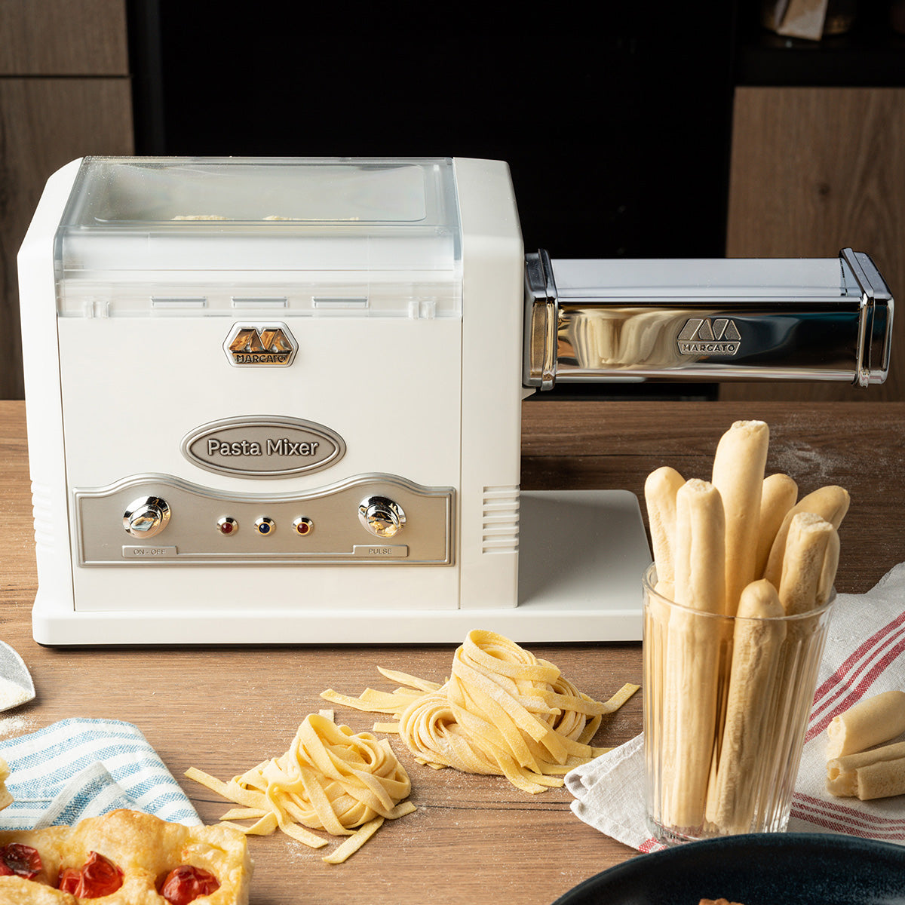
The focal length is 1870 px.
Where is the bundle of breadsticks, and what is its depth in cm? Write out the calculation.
Pixel: (746, 652)
Endpoints: (710, 826), (756, 421)
Apparent size = √((756 - 710)² + (826 - 421)²) = 408 px
Actual size ≈ 18.2 cm
Distance from the camera = focal length · actual size / apparent size = 1870 · 18.2 / 408 = 83.4 cm
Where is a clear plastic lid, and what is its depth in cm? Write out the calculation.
Pixel: (258, 222)
Endpoints: (59, 225), (456, 220)
Apparent size = √((456 - 59)² + (225 - 220)²) = 397 px
Actual size ≈ 22.1 cm
Distance from the camera = focal length · actual size / apparent size = 1870 · 22.1 / 397 = 104.1 cm
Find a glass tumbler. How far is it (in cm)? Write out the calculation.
Pixel: (723, 715)
Endpoints: (710, 837), (737, 617)
Apparent size = √((737 - 710)² + (837 - 617)²) = 222 px
Actual size ≈ 10.0 cm
Distance from the camera = focal length · actual size / apparent size = 1870 · 10.0 / 222 = 84.2 cm
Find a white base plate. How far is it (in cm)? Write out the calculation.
Pixel: (552, 594)
Endpoints: (36, 639), (647, 562)
Apparent size = √((647 - 36)² + (639 - 562)²) = 616 px
Actual size ≈ 35.0 cm
Distance from the camera = focal length · actual size / apparent size = 1870 · 35.0 / 616 = 106.2 cm
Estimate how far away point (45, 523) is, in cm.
104.4
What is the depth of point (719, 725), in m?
0.844
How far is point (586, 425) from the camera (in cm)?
139.8
